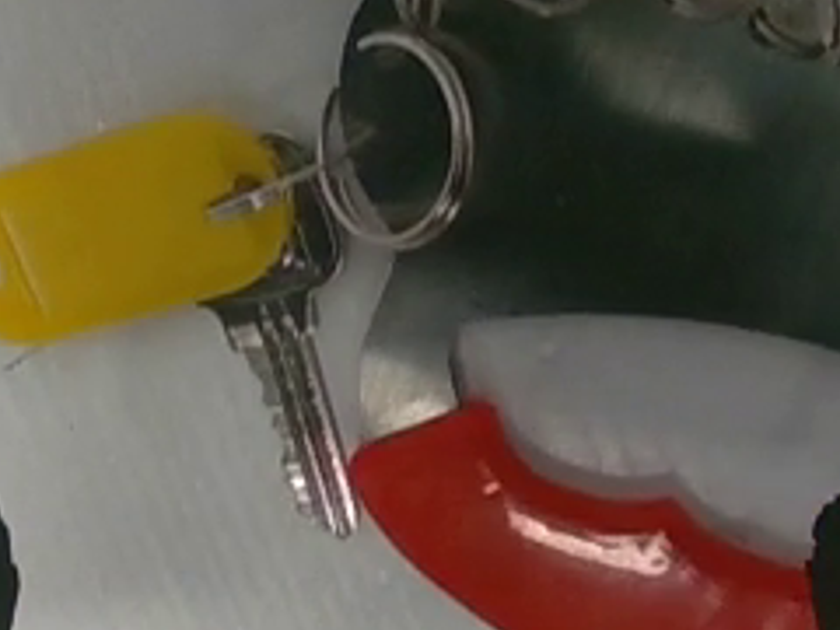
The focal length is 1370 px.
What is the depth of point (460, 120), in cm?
15.0
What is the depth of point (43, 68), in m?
0.161
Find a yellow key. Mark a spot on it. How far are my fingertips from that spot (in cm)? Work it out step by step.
Where the fingertips would meet: pixel (412, 518), depth ≈ 14.9 cm
Yellow key: pixel (96, 232), depth ≈ 16.5 cm
Forward = object depth − fingertip depth = 16.5 − 14.9 = 1.6 cm
Right of the fingertips ≈ -3.8 cm
Down from the fingertips ≈ -3.3 cm
Total distance = √(forward² + right² + down²) = √(1.6² + (-3.8)² + (-3.3)²) = 5.3 cm
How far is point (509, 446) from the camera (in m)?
0.166
